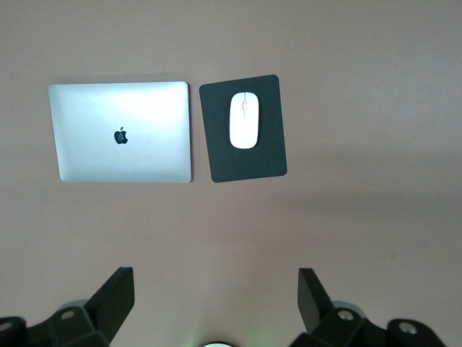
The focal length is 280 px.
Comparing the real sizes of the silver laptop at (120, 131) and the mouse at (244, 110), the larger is the silver laptop.
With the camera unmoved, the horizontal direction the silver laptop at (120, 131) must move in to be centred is right.
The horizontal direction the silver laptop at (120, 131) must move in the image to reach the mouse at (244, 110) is right.
